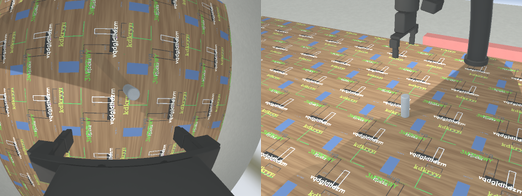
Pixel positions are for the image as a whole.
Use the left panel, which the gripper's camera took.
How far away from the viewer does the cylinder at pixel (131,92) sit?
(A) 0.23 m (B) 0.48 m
A
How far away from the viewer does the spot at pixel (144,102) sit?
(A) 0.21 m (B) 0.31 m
B
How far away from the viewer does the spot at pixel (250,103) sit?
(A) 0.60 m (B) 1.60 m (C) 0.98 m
B
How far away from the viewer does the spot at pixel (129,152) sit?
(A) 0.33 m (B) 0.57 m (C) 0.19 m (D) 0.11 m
A
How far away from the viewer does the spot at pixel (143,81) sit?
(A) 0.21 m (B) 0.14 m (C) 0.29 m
C
